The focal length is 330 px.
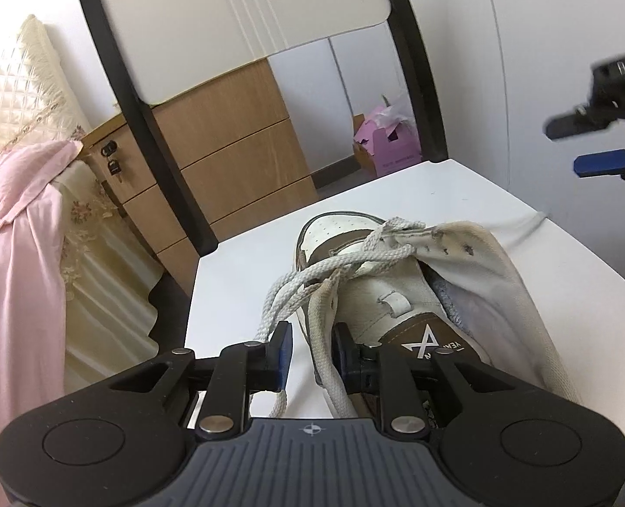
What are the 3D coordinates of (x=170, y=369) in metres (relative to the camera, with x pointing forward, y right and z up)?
(0.082, -0.040, -0.033)

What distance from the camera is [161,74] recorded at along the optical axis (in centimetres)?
28.3

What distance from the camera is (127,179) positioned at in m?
0.58

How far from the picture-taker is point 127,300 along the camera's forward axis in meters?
0.64

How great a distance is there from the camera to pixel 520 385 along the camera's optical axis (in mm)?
67

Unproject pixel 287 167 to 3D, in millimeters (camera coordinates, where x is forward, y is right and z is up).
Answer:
(703, -56, 189)

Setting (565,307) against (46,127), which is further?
(46,127)

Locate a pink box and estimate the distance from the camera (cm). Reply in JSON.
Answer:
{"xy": [392, 144], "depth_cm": 77.8}

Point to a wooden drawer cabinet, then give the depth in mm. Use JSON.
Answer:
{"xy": [229, 136], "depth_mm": 621}

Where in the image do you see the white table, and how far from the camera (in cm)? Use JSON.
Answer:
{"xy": [447, 188], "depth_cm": 33.2}

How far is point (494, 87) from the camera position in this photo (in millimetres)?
470

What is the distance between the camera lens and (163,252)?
699 millimetres

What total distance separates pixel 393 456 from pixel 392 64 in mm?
883

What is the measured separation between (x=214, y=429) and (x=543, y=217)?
1.023 feet

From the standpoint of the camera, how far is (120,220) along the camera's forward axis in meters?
0.79

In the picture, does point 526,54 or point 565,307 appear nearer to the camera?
point 565,307

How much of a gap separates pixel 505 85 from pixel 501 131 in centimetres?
9.8

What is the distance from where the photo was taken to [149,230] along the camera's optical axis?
65.9cm

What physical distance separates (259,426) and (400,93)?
885 mm

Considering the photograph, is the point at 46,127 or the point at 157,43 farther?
the point at 46,127
